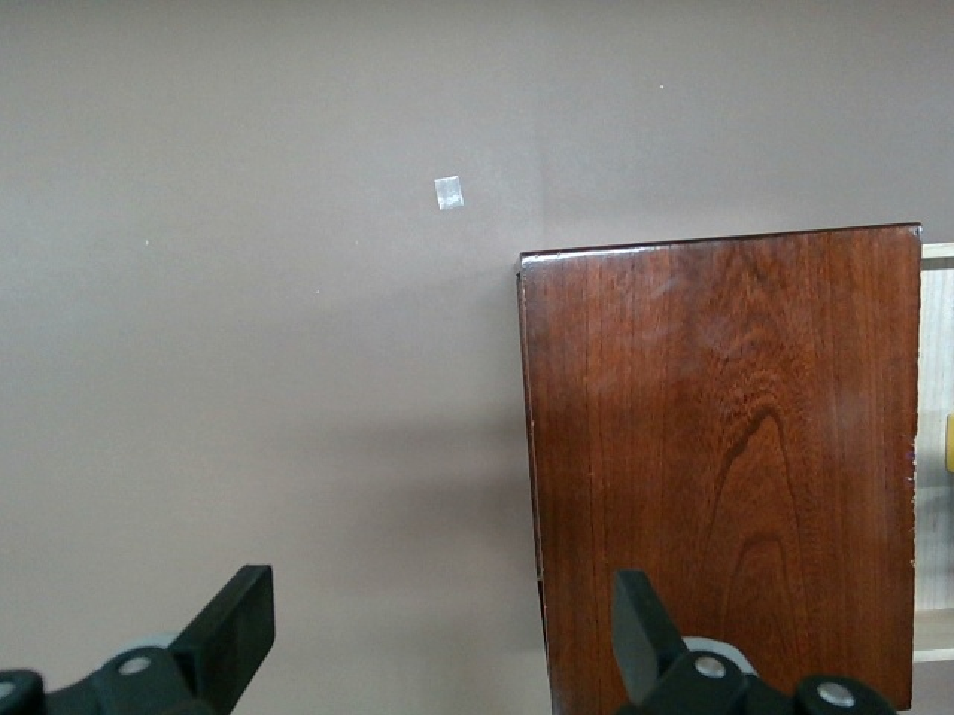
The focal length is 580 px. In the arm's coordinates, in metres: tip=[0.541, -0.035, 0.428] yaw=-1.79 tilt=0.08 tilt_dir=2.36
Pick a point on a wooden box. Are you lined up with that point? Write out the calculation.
Wooden box: at (731, 447)
Spot straight below the gripper: (490, 358)
Offset right in the image ~ 0.167 m
Offset up in the image ~ -0.030 m
Image right, in the arm's axes = (cos(yaw), sin(yaw)) = (cos(-1.79), sin(-1.79)) = (-0.217, -0.976)
Image up, in the arm's axes = (-sin(yaw), cos(yaw)) = (0.976, -0.217)
Move = offset right * image right + offset up * image up = 0.167 * (-0.217, -0.976) + (-0.030) * (0.976, -0.217) = (-0.066, -0.156) m
New position = tip + move = (0.541, -0.035) + (-0.066, -0.156) = (0.475, -0.191) m
Distance to move = sqrt((-0.066)**2 + (-0.156)**2) = 0.169 m
Lined up (within 0.02 m)? 0.169 >= 0.02, so no
